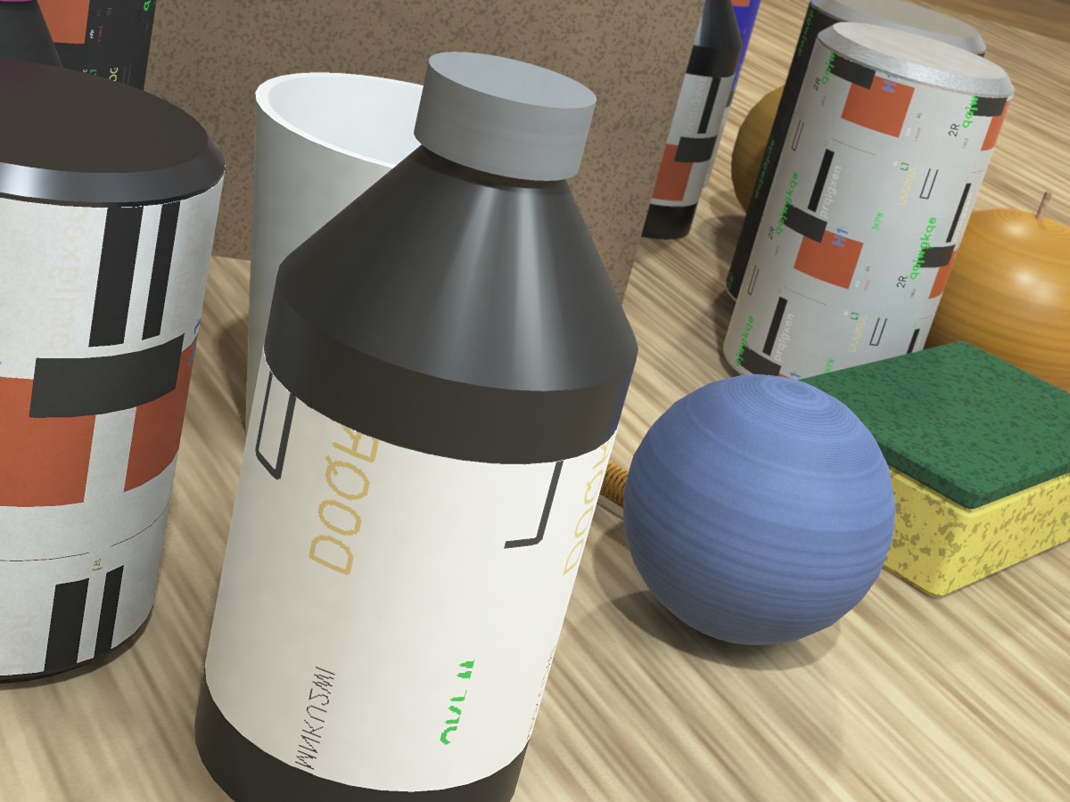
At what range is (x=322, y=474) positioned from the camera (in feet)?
0.967

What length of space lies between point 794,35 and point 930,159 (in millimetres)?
724

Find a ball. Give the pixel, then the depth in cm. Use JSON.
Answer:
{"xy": [759, 510], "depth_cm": 38.7}

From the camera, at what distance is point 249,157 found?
1.859ft

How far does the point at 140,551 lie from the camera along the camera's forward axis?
1.146 feet

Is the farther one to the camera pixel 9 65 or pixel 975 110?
pixel 975 110

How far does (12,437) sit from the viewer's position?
0.314m

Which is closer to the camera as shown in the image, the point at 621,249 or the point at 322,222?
the point at 322,222

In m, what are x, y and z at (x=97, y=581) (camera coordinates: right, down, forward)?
(-0.088, 0.036, 0.340)

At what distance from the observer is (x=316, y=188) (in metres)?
0.410

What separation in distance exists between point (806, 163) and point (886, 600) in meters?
0.158

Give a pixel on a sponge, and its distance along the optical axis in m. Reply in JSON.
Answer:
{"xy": [963, 460], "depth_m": 0.475}

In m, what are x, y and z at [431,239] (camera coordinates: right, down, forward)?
(-0.018, -0.027, 0.288)

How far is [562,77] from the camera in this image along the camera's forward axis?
30.5 centimetres

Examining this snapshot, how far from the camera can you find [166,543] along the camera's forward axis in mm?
406

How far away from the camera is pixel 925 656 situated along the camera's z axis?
1.451 feet

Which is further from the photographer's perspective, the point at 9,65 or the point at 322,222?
the point at 322,222

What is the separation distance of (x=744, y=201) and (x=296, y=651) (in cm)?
46.6
